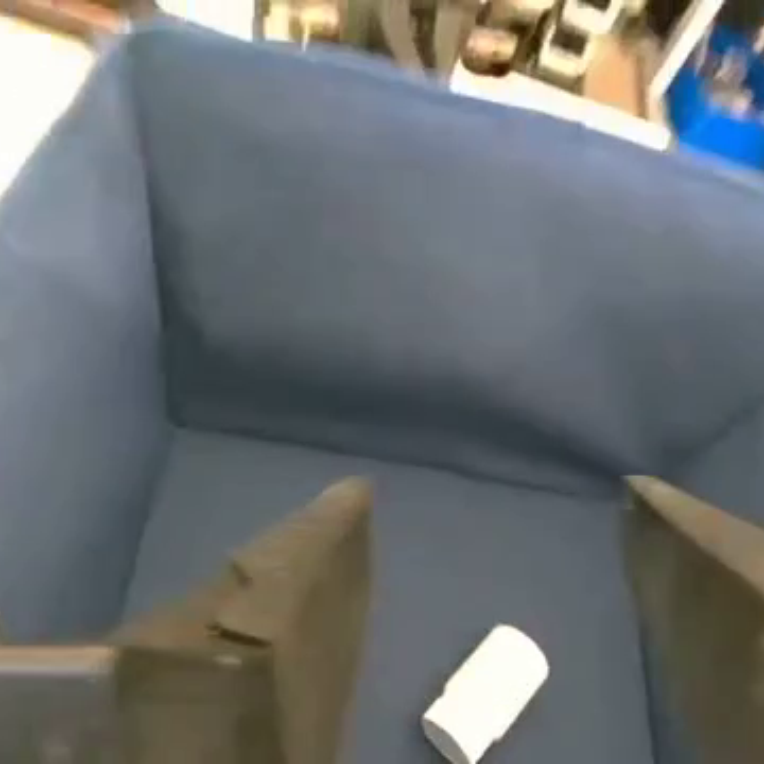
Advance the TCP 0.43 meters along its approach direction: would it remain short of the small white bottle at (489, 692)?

no

